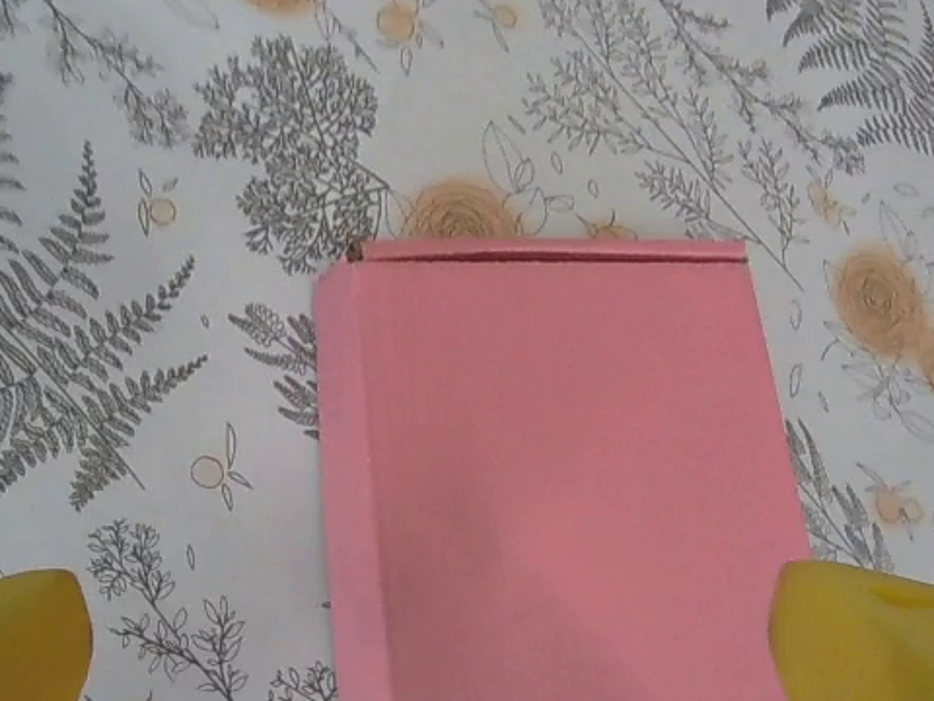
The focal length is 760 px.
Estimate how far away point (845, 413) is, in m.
0.273
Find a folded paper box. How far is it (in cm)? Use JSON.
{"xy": [553, 491], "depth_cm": 19.6}
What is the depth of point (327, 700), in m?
0.194
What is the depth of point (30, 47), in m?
0.213
